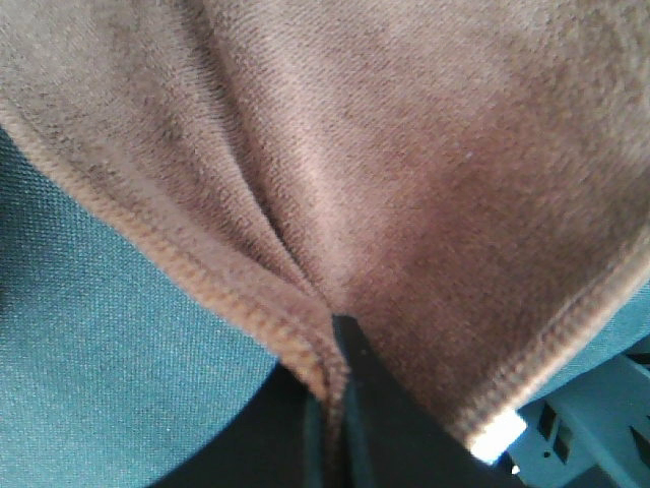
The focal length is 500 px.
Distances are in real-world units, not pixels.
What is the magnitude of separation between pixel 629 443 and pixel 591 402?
0.06 metres

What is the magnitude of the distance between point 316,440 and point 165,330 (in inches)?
6.90

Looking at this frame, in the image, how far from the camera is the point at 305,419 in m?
0.07

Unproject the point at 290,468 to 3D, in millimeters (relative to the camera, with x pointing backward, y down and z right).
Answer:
(-62, 30, -4)

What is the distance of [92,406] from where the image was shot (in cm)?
24.0

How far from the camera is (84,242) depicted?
0.20 meters

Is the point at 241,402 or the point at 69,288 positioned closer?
the point at 69,288

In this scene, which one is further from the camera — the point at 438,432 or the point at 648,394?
the point at 648,394

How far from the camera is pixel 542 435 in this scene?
1.590 ft

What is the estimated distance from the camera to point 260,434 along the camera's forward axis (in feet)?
0.23

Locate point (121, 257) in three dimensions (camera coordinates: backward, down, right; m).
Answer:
(-0.211, 0.015, -0.084)

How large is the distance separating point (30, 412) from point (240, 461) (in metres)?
0.22

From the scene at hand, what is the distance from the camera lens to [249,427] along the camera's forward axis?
7.3cm

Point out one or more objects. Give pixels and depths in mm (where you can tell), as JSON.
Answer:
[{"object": "tag", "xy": [498, 439]}, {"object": "pinched hem", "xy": [304, 336], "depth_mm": 103}]

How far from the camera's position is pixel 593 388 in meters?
0.50

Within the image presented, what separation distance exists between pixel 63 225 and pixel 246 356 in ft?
0.33

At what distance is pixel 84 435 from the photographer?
246mm

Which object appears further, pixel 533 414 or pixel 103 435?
pixel 533 414
